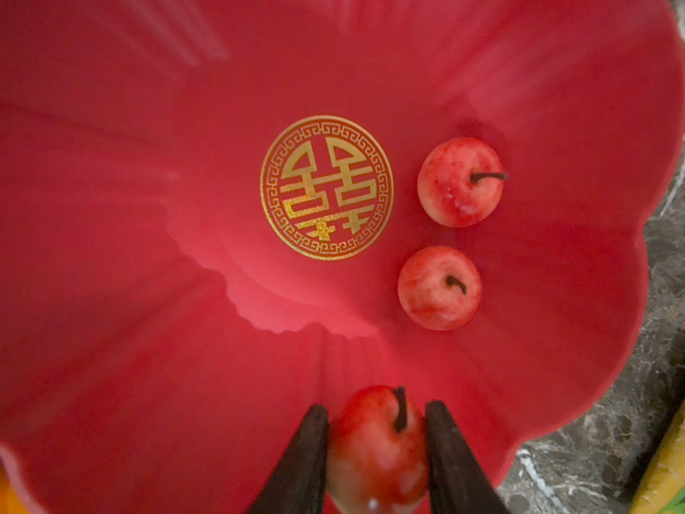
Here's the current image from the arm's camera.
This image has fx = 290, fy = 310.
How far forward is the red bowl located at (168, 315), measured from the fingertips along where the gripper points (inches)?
1.1 in
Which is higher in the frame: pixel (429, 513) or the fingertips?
The fingertips
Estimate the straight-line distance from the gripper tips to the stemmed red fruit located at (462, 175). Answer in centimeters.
8.7 cm
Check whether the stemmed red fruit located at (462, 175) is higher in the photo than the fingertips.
Yes
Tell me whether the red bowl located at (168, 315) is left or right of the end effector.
Left
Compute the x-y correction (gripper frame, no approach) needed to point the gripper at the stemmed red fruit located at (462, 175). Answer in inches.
Right: 1.3 in and up: 2.5 in
